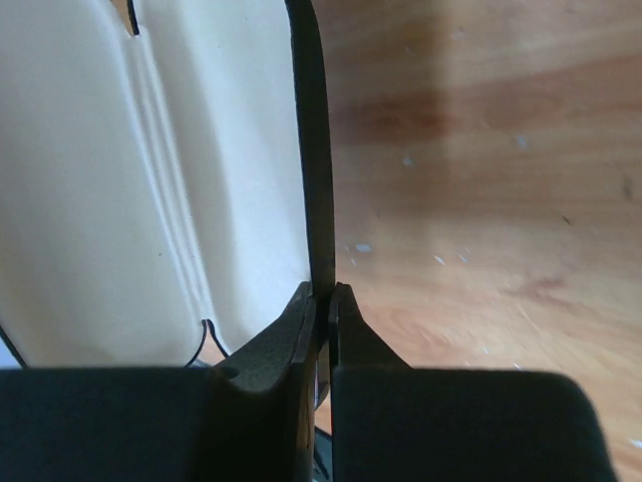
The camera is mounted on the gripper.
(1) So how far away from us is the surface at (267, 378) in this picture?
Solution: The depth is 7.4 cm.
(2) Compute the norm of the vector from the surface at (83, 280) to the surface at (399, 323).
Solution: The distance is about 13.5 cm.
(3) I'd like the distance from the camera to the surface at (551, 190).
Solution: Roughly 11.5 cm.
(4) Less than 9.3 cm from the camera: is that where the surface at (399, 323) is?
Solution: no
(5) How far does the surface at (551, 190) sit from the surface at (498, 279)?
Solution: Somewhere around 4.2 cm.
